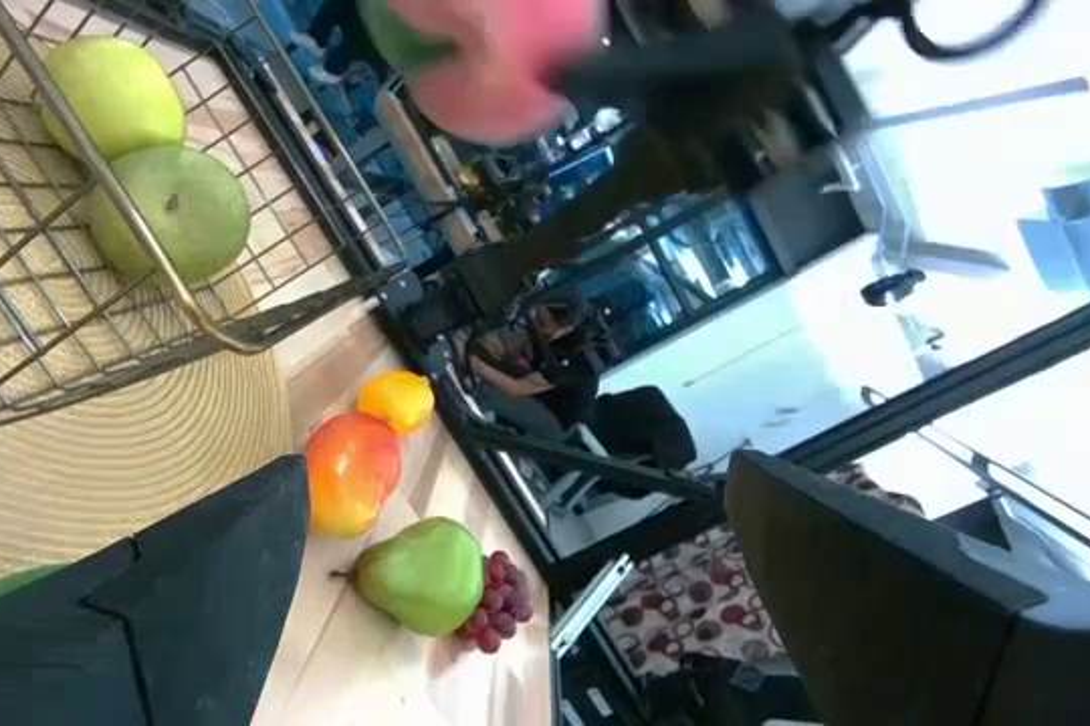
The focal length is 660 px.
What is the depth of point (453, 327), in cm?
74.5
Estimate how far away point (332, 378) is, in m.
0.550
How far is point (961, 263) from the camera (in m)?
3.563
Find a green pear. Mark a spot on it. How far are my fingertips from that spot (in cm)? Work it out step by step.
Where the fingertips would meet: pixel (519, 483), depth ≈ 11.0 cm
Green pear: pixel (418, 573), depth ≈ 41.6 cm
Forward = object depth - fingertip depth = 41.6 - 11.0 = 30.6 cm
Right of the fingertips ≈ -3.5 cm
Down from the fingertips ≈ 11.1 cm
Total distance = √(forward² + right² + down²) = √(30.6² + (-3.5)² + 11.1²) = 32.7 cm
